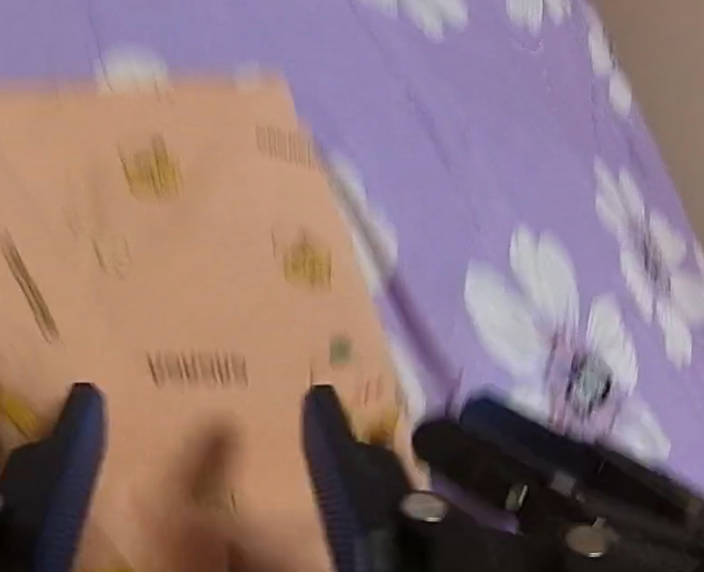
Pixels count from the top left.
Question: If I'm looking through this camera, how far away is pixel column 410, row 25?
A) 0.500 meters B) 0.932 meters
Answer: A) 0.500 meters

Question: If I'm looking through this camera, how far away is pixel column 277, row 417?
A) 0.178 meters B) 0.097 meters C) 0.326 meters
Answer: A) 0.178 meters

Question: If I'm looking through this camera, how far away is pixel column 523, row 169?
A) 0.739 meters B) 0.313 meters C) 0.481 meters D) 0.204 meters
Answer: C) 0.481 meters

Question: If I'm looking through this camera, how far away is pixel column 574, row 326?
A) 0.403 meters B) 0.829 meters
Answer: A) 0.403 meters

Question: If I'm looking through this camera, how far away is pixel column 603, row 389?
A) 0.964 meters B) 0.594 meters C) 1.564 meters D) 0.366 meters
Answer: D) 0.366 meters

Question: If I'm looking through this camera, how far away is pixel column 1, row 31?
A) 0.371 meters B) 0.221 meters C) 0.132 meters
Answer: B) 0.221 meters

